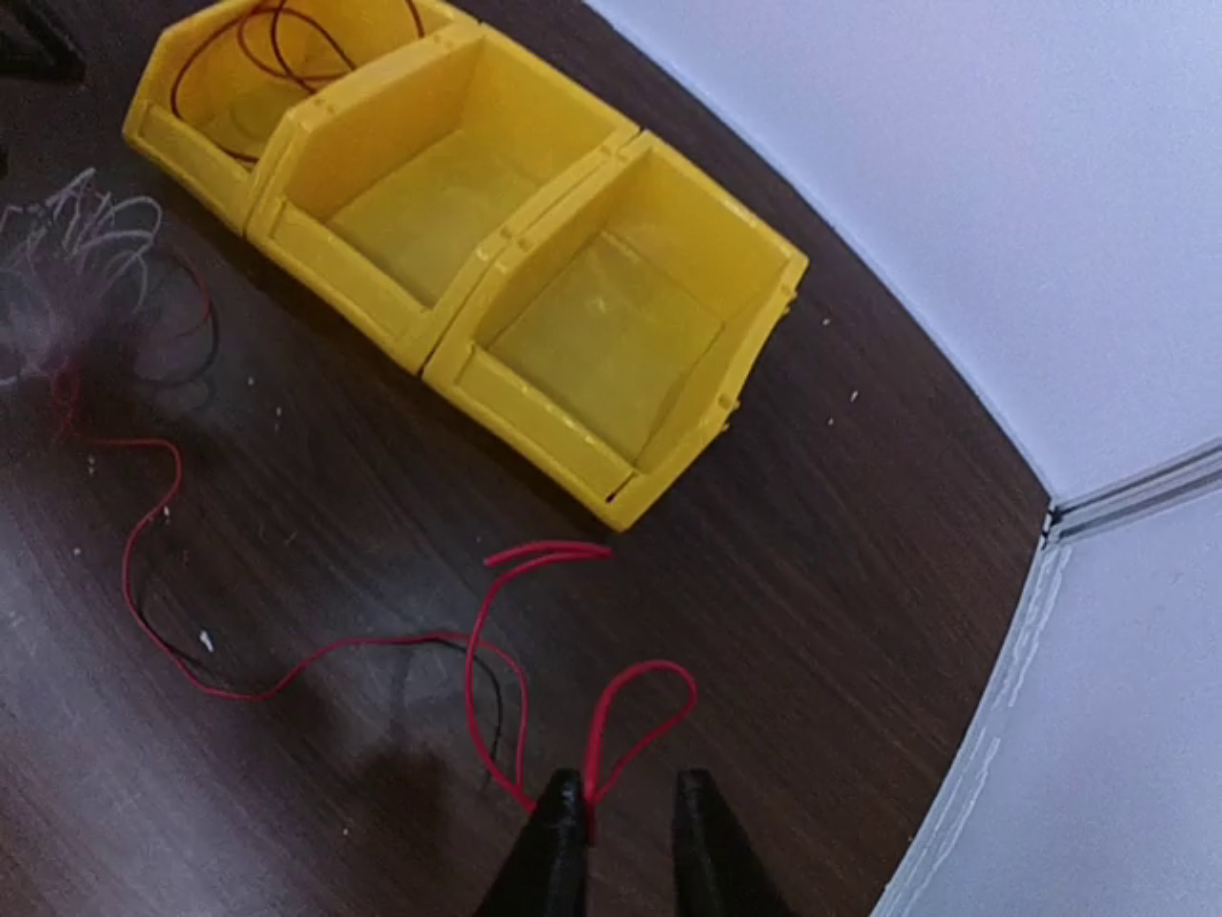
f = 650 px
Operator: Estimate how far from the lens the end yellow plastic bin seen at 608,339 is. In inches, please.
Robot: Approximately 14.4 in.
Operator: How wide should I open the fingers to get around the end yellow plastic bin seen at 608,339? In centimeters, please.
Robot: Best guess: 12.1 cm.
